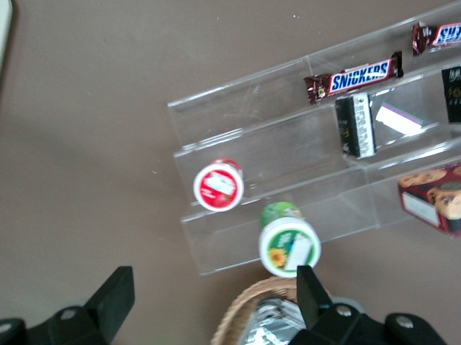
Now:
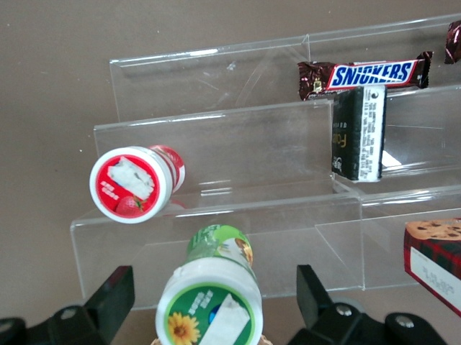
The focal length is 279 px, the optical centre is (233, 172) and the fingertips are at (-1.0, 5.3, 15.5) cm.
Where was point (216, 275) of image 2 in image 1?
[288, 224]
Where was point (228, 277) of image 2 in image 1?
[295, 224]
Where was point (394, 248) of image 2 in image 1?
[393, 196]
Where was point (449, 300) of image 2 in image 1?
[425, 219]
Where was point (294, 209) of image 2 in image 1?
[323, 183]
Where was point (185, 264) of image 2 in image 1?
[267, 225]
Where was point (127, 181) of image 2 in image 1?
[218, 185]
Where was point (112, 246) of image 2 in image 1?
[210, 230]
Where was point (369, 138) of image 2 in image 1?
[362, 128]
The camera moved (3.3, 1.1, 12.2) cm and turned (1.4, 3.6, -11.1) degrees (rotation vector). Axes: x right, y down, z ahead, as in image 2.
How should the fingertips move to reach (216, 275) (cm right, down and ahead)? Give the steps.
In image 1: (288, 224)
Lens distortion: small
Corrected for the turn = (288, 224) rotated by (-1.4, -3.6, 11.1) degrees = (259, 238)
Parallax in x = 259 − 216 = 43 px
Pixels from centre = 259 − 233 = 26 px
Depth = (focal length × move right − pixels from centre × move ahead) / parallax = (279 × 3.3 − 26 × 12.2) / 43 = (920.7 − 317.2) / 43 = 603.5 / 43 = 14.0 cm
Right of the camera = (x − centre x) × depth / focal length = (216 − 233) × 14.0 / 279 = -0.9 cm
Down from the camera = (y − centre y) × depth / focal length = (275 − 172) × 14.0 / 279 = 5.2 cm
From the fingertips = (right, down, depth) − fingertips = (-0.9, 5.2, 14.0) − (-1.0, 5.3, 15.5) = (0.1, -0.1, -1.5) cm
Between the fingers? yes
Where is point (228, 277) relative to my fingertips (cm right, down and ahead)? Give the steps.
In image 1: (295, 224)
Lens distortion: small
Corrected for the turn = (295, 224) rotated by (-1.4, -3.6, 11.1) degrees = (266, 240)
Parallax in x = 266 − 228 = 38 px
Pixels from centre = 266 − 233 = 33 px
Depth = (focal length × move right − pixels from centre × move ahead) / parallax = (279 × 3.3 − 33 × 12.2) / 38 = (920.7 − 402.6) / 38 = 518.1 / 38 = 13.6 cm
Right of the camera = (x − centre x) × depth / focal length = (228 − 233) × 13.6 / 279 = -0.2 cm
Down from the camera = (y − centre y) × depth / focal length = (277 − 172) × 13.6 / 279 = 5.1 cm
From the fingertips = (right, down, depth) − fingertips = (-0.2, 5.1, 13.6) − (-1.0, 5.3, 15.5) = (0.8, -0.2, -1.9) cm
Between the fingers? yes
